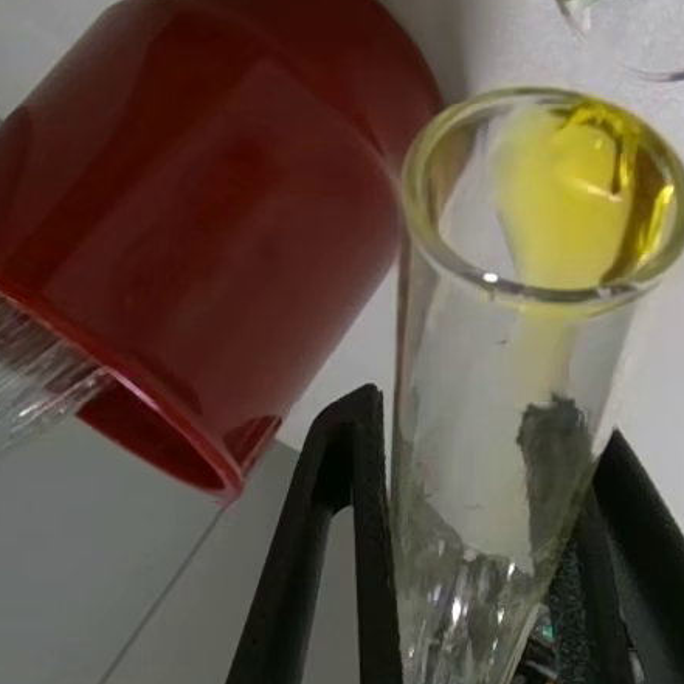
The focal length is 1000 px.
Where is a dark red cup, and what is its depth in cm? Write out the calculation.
Position in the image: (172, 202)
Opposite edges: (60, 62), (354, 319)
Span in the image = sqrt((354 - 60)^2 + (319 - 62)^2) = 390 px
True span: about 7.3 cm
Distance from the camera = focal length * true span / span in the image = 1000 * 7.3 / 390 = 18.7 cm
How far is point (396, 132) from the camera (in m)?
0.20
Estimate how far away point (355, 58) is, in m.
0.19
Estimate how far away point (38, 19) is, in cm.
29.1
